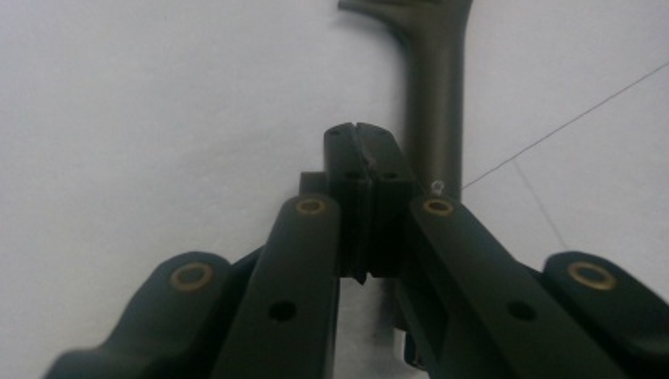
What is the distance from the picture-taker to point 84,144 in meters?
0.110

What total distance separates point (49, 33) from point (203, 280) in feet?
0.355

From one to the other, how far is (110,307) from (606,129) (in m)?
0.185

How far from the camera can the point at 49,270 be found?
0.105 m

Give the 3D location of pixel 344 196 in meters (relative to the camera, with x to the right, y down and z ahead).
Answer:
(0.002, 0.002, 0.087)

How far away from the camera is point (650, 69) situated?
143 mm

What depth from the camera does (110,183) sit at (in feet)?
0.360

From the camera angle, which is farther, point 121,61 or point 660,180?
point 660,180

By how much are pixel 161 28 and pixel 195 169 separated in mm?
50

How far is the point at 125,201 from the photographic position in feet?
0.361

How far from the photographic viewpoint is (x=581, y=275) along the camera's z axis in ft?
0.207

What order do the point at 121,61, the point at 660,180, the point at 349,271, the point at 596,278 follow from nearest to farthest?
the point at 596,278 → the point at 349,271 → the point at 121,61 → the point at 660,180

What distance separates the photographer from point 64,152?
0.357ft

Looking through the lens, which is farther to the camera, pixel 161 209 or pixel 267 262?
pixel 161 209

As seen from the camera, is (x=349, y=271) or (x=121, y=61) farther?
(x=121, y=61)

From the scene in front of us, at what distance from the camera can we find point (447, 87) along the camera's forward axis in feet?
0.378

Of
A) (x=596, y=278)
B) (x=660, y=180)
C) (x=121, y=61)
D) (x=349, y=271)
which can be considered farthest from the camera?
(x=660, y=180)

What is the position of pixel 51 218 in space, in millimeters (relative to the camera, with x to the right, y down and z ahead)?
(-87, 9, 106)

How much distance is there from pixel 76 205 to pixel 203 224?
0.128 ft

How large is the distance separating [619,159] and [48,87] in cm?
20.3

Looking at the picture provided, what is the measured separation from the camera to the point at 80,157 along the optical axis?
10.9cm

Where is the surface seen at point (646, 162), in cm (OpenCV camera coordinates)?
(12.1, -1.0, 13.8)

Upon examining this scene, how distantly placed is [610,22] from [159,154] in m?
0.179
